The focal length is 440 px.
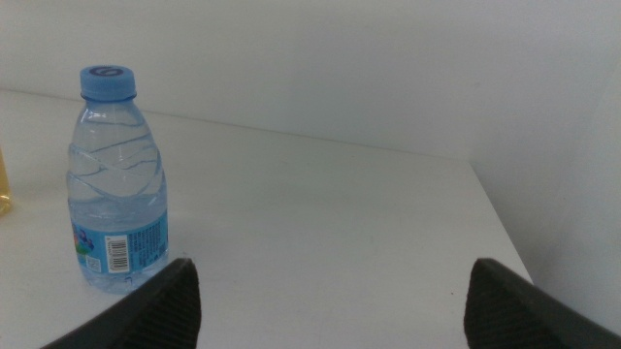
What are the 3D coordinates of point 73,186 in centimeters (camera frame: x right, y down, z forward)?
(-15.5, 0.7, 29.6)

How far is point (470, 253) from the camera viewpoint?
1.485 feet

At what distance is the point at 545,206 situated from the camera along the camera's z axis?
2.218ft

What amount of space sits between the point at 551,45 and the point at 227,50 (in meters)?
0.423

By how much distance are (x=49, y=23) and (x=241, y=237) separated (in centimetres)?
43.3

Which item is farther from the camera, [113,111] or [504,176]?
[504,176]

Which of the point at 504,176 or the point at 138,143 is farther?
the point at 504,176

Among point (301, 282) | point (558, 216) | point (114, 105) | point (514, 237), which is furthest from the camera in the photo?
point (514, 237)

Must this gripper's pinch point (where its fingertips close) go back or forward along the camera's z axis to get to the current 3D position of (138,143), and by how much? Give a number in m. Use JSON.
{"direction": "forward", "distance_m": 0.172}

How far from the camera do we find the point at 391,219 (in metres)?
0.486

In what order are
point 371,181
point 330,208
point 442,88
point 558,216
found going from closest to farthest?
1. point 330,208
2. point 371,181
3. point 442,88
4. point 558,216

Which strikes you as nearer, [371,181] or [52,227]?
[52,227]

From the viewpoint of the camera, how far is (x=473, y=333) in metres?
0.113

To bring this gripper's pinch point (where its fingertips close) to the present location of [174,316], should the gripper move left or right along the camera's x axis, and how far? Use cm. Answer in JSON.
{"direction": "left", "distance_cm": 3.7}

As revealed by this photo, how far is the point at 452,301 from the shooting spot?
15.10 inches

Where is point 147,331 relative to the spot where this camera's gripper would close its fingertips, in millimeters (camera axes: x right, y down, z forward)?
(-38, -2, -32)

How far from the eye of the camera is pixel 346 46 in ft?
1.916

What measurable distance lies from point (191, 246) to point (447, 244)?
26.0cm

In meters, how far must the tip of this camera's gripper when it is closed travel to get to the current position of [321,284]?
0.266

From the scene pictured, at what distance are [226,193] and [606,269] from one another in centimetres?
46.0

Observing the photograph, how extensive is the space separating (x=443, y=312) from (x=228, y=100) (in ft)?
1.359

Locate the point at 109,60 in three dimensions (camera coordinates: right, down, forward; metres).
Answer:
(-0.275, -0.163, 0.620)

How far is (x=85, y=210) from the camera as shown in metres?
0.298

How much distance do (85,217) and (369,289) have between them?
0.760ft

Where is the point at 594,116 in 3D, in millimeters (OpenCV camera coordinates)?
(397, -82, 602)

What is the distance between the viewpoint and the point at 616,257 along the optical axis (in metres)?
0.512

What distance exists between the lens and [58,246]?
14.62 inches
